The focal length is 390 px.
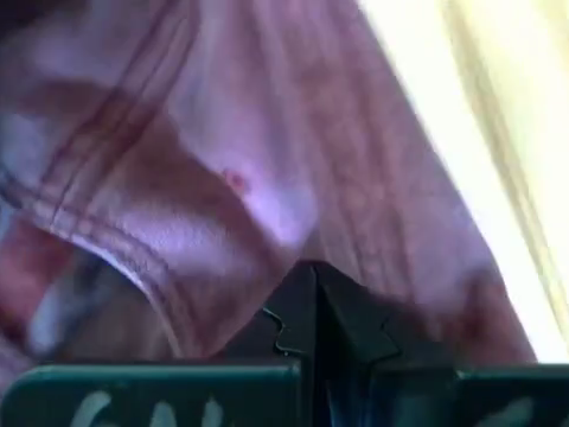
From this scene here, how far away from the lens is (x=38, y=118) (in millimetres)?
117

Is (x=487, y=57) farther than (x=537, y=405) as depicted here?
Yes

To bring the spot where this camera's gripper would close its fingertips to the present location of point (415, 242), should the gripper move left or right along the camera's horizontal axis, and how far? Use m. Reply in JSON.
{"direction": "right", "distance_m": 0.030}

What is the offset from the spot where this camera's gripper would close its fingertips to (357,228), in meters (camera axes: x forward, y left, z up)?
(0.009, -0.012, 0.015)

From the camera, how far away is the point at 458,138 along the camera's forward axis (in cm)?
13.2

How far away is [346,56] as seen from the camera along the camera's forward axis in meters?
0.134

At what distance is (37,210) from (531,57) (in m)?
0.181

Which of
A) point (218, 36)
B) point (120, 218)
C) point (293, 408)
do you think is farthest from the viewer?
point (218, 36)

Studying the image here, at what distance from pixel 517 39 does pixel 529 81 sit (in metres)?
0.019

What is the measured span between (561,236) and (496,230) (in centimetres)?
2.5

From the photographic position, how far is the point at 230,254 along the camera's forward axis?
0.357ft

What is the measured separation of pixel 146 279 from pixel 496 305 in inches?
4.07

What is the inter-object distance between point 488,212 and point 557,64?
75 mm

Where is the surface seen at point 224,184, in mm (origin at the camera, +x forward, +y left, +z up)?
(118, 18, 9)

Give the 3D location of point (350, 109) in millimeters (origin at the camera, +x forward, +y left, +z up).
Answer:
(129, -22, 35)

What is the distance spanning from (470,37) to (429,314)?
0.107 metres

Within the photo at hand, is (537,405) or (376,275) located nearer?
(537,405)

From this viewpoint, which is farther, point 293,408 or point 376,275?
point 376,275

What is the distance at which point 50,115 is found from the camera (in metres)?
0.117

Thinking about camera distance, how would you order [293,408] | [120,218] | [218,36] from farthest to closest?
[218,36] > [120,218] > [293,408]

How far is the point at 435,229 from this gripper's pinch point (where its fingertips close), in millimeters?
42

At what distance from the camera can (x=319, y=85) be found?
130 millimetres

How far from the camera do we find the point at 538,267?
123 mm

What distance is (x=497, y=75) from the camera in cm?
14.3

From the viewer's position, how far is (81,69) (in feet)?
0.404

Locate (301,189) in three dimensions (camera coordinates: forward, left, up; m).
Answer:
(0.120, -0.005, 0.008)

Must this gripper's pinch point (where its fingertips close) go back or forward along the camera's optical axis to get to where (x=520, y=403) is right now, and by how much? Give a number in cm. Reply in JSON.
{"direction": "back", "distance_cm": 7.3}
